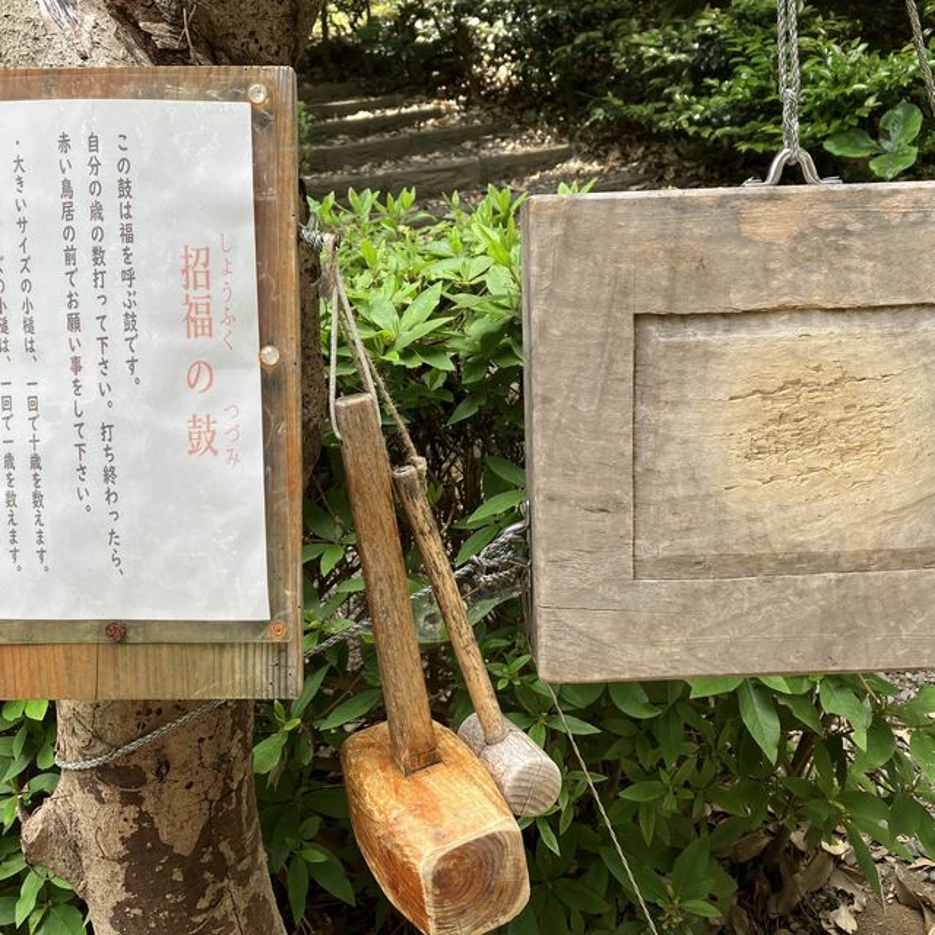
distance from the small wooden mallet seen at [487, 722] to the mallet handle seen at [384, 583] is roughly 14.0 centimetres
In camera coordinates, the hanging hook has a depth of 113.1 centimetres.
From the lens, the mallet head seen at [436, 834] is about 109.8 centimetres away.
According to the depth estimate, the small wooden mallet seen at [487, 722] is 118.5 centimetres from the camera.
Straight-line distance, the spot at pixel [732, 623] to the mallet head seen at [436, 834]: 28.1 centimetres.
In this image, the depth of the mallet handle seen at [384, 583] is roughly 116.9 centimetres.
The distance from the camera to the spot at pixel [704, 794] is 156.0 centimetres.
